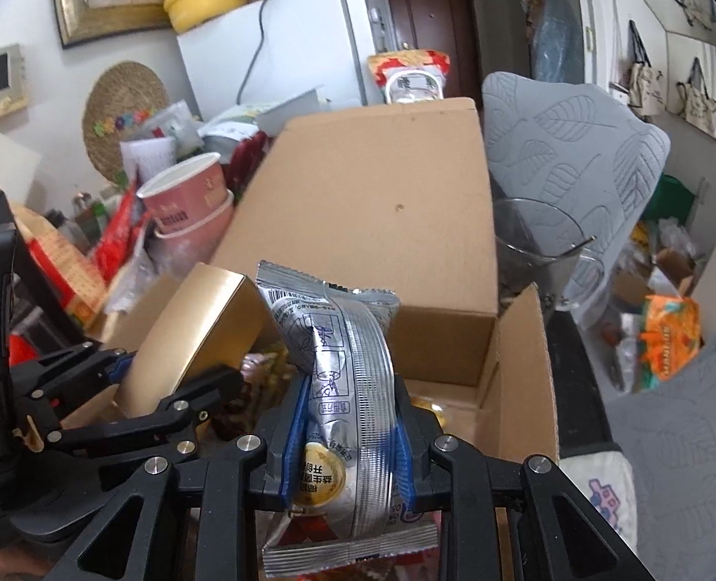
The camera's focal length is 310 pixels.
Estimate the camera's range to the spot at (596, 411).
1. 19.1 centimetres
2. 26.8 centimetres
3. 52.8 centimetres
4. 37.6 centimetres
1
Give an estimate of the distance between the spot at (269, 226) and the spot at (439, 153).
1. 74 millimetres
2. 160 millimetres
2
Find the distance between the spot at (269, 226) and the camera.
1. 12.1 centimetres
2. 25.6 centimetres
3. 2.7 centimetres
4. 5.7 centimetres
2
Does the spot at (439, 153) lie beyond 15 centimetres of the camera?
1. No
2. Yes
2
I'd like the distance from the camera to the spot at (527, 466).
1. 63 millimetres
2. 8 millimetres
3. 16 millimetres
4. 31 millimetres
1
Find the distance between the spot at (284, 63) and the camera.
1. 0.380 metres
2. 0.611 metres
2
